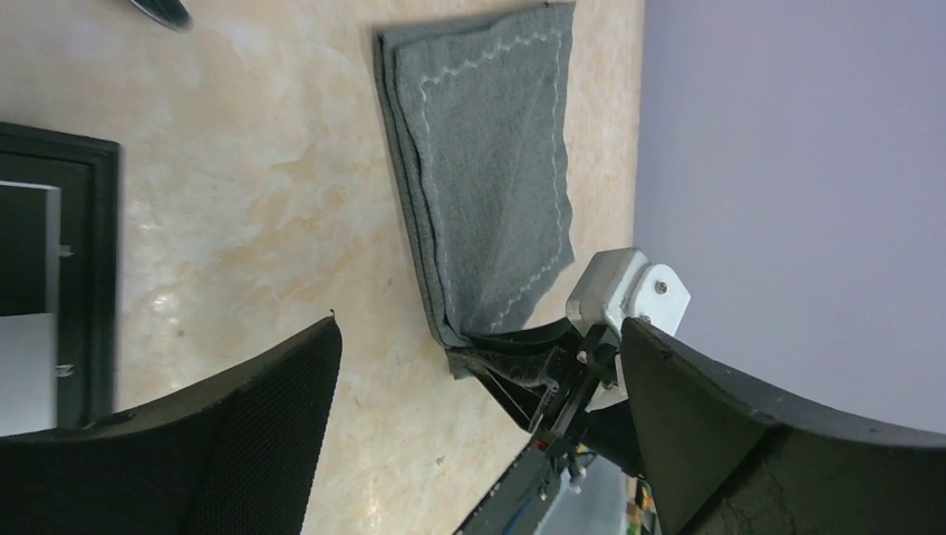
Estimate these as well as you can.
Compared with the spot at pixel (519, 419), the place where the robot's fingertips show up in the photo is higher.
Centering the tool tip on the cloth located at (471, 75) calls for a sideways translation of 7 mm left.
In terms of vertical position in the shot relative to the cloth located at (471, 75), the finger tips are further down.
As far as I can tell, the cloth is 323 mm from the camera.
